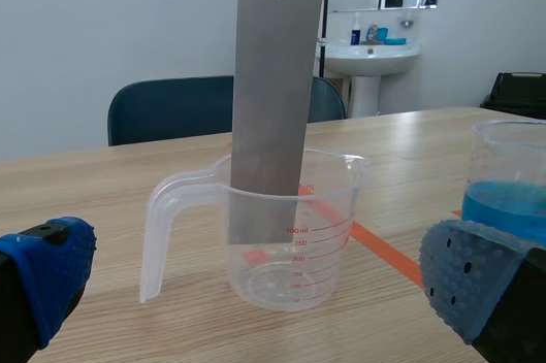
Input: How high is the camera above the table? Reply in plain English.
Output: The lens's height over the table is 17 centimetres.
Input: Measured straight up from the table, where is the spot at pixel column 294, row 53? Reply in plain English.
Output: The spot at pixel column 294, row 53 is 15 centimetres above the table.
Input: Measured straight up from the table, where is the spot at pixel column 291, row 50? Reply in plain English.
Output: Measured up from the table, the spot at pixel column 291, row 50 is at 15 centimetres.
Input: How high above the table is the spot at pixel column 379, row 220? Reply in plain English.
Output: Relative to the table, the height of the spot at pixel column 379, row 220 is 0 centimetres.
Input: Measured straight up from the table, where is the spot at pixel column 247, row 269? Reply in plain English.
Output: Relative to the table, the height of the spot at pixel column 247, row 269 is 3 centimetres.
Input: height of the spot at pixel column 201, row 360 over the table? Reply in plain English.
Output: Relative to the table, the height of the spot at pixel column 201, row 360 is 0 centimetres.
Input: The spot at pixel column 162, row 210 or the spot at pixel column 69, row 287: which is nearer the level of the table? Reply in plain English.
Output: The one that's lower is the spot at pixel column 162, row 210.
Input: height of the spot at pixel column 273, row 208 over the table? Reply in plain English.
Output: The spot at pixel column 273, row 208 is 8 centimetres above the table.
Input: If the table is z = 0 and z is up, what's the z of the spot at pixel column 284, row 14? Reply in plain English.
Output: Relative to the table, the height of the spot at pixel column 284, row 14 is 17 centimetres.
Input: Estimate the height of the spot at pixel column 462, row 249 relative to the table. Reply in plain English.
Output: Relative to the table, the height of the spot at pixel column 462, row 249 is 12 centimetres.
